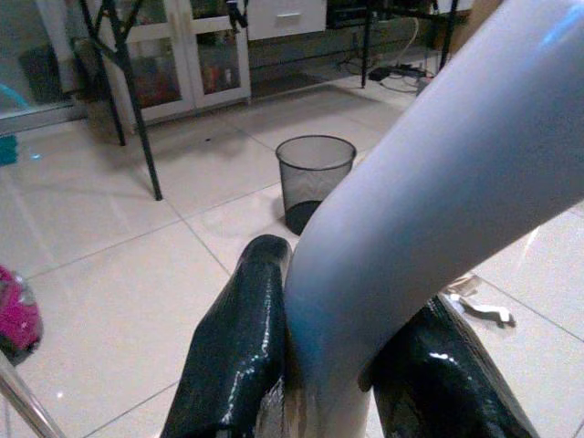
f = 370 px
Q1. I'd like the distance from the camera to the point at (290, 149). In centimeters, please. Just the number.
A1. 108

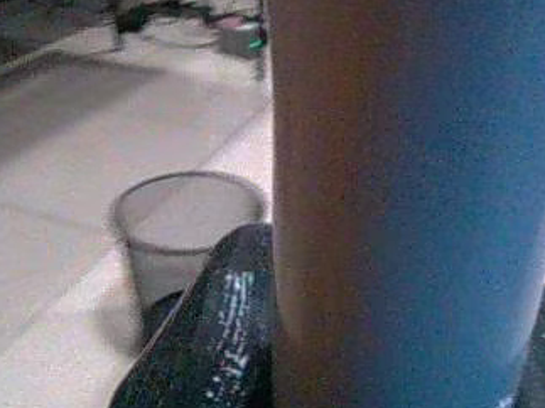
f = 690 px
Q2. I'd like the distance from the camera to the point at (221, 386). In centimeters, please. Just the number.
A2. 6

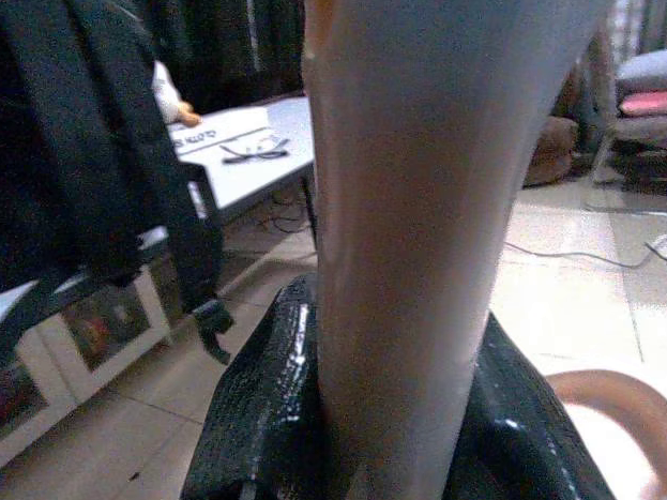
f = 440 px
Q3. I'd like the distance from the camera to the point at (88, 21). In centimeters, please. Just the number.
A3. 36

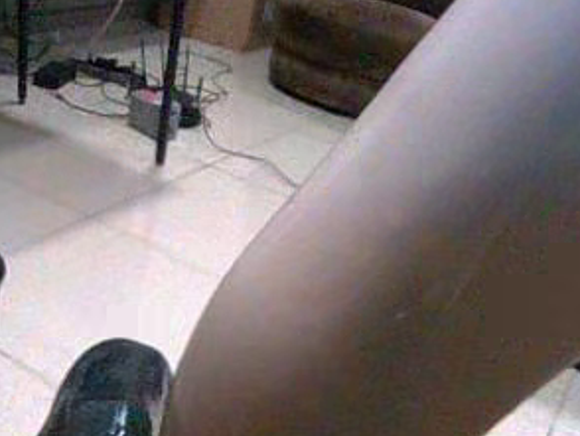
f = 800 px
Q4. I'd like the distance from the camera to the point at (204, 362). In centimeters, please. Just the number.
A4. 6

